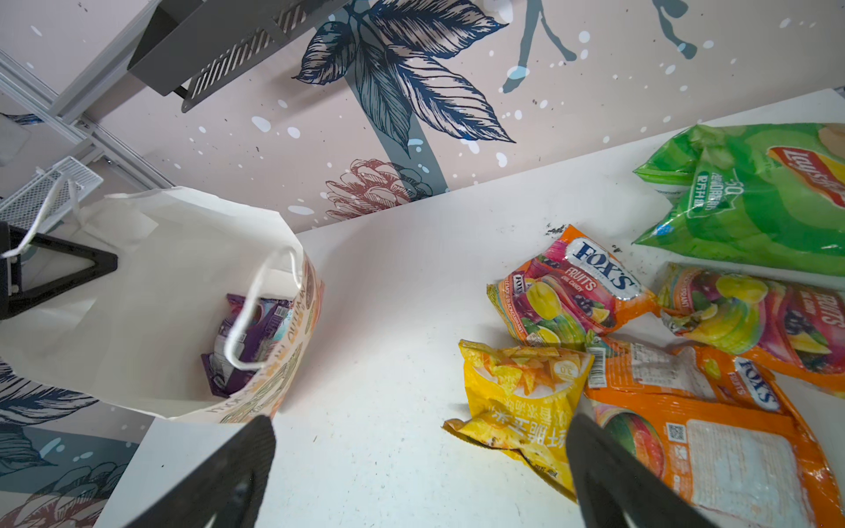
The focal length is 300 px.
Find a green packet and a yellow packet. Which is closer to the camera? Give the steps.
Green packet: pixel (749, 201), depth: about 25.5 cm
Yellow packet: pixel (520, 392), depth: about 28.6 cm
Comparison: 25.5 < 28.6
Closer: green packet
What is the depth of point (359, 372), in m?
0.441
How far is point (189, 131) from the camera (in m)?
0.595
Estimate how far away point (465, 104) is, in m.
0.480
